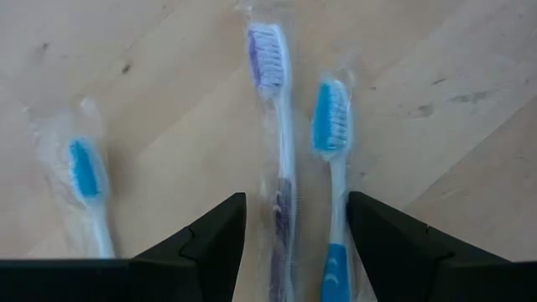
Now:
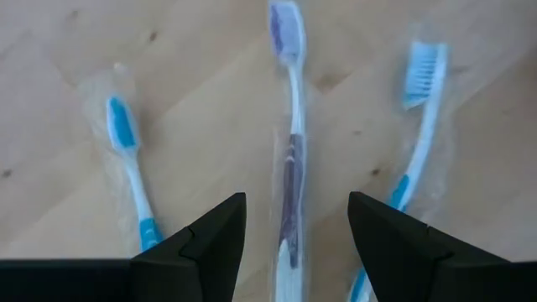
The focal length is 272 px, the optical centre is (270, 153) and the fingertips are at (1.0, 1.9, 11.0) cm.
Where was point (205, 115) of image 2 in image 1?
[181, 156]
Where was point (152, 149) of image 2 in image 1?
[121, 198]
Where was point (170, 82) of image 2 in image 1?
[143, 119]
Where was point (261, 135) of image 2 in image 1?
[243, 180]
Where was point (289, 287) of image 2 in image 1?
out of view
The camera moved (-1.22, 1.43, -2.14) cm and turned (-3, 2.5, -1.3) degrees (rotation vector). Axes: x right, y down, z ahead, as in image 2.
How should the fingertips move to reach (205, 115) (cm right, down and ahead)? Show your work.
Same point in image 1: (181, 156)
Lens distortion: small
Corrected for the turn = (181, 156) rotated by (3, -2.5, 1.3) degrees = (168, 139)
Shift in x = 168 - 205 = -37 px
Pixels from centre = 168 - 270 = -102 px
Depth = (focal length * move right - pixels from centre * move ahead) / shift = (272 * (-1.22) - (-102) * (-2.14)) / (-37) = (-331.84 - 218.28) / (-37) = -550.12 / (-37) = 14.9 cm
Right of the camera = (x - centre x) * depth / focal length = (205 - 270) * 14.9 / 272 = -3.6 cm
Down from the camera = (y - centre y) * depth / focal length = (115 - 153) * 14.9 / 272 = -2.1 cm
From the fingertips = (right, down, depth) - fingertips = (-3.6, -2.1, 14.9) - (1.0, 1.9, 11.0) = (-4.6, -4.0, 3.9) cm
Would closing now pinch that exact spot? no
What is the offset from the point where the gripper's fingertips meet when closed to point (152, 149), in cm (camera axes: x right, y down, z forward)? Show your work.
Same point in image 1: (121, 198)
Lens distortion: small
Corrected for the turn = (121, 198) rotated by (3, -2.5, 1.3) degrees = (105, 181)
Shift in x = 105 - 152 = -47 px
Pixels from centre = 105 - 270 = -165 px
Depth = (focal length * move right - pixels from centre * move ahead) / shift = (272 * (-1.22) - (-165) * (-2.14)) / (-47) = (-331.84 - 353.1) / (-47) = -684.94 / (-47) = 14.6 cm
Right of the camera = (x - centre x) * depth / focal length = (152 - 270) * 14.6 / 272 = -6.3 cm
Down from the camera = (y - centre y) * depth / focal length = (149 - 153) * 14.6 / 272 = -0.2 cm
From the fingertips = (right, down, depth) - fingertips = (-6.3, -0.2, 14.6) - (1.0, 1.9, 11.0) = (-7.3, -2.1, 3.6) cm
Would closing now pinch that exact spot? no
